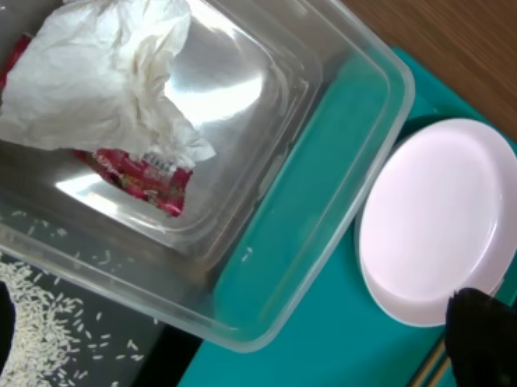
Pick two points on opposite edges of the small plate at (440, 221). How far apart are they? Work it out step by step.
Real span ≈ 18.8 cm
Opposite edges: (395, 317), (490, 127)
Span in pixels = sqrt((490 - 395)^2 + (317 - 127)^2) = 212 px
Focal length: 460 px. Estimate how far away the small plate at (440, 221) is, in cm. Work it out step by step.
Depth = focal length * real span / span in pixels = 460 * 18.8 / 212 = 40.8 cm
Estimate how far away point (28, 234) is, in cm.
28.9
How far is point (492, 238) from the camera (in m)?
0.44
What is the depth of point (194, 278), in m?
0.34
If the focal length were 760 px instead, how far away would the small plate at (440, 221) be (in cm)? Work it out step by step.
Depth = focal length * real span / span in pixels = 760 * 18.8 / 212 = 67.4 cm
